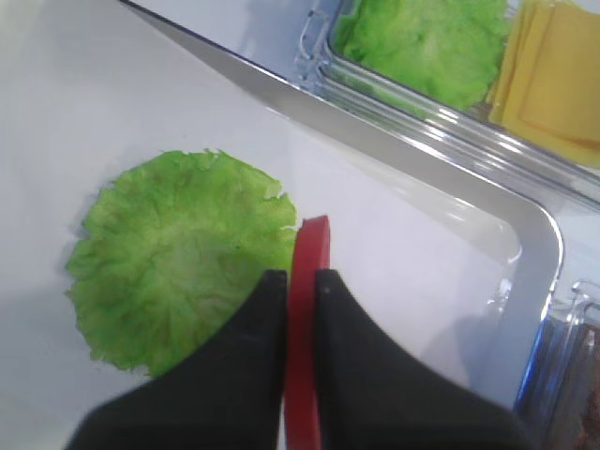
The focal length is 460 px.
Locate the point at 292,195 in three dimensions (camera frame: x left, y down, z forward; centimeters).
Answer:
(0.6, -0.9, 26.7)

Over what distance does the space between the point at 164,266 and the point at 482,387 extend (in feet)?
0.632

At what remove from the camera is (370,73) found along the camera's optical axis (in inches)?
8.89

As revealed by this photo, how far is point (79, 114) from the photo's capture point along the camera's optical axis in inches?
9.94

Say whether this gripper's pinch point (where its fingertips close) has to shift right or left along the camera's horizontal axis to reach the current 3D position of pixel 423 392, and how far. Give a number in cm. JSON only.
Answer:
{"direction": "right", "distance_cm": 1.7}

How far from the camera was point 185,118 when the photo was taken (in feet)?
0.861

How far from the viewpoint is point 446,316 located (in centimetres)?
27.1

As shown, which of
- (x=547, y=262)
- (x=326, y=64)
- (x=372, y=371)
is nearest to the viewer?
(x=372, y=371)

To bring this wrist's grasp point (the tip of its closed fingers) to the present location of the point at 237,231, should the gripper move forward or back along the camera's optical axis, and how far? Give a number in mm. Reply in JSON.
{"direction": "forward", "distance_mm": 117}

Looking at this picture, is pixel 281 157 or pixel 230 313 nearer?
pixel 230 313

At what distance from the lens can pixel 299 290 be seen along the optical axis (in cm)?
12.7

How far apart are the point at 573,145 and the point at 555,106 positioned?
0.96 inches

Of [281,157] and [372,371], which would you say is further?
[281,157]

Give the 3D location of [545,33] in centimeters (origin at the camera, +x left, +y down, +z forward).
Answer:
(-14.2, -10.4, 27.1)

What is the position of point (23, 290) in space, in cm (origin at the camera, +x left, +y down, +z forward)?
(14.2, 4.0, 23.5)

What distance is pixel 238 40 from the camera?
0.276 m

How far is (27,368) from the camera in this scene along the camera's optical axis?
23.0 cm

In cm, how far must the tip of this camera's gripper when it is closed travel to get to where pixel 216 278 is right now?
12.1

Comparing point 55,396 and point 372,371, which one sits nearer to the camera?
point 372,371

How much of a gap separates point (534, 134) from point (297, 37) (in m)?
0.149

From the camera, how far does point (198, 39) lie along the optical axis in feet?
0.846

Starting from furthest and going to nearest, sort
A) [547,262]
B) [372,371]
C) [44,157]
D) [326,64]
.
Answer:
1. [547,262]
2. [44,157]
3. [326,64]
4. [372,371]

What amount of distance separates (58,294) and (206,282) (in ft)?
0.253

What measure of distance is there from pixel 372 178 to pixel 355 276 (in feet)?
0.196

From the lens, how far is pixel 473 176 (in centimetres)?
26.8

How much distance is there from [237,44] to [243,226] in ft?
0.372

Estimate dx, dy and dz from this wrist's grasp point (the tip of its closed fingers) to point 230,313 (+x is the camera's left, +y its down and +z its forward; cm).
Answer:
(3.6, 2.7, 11.1)
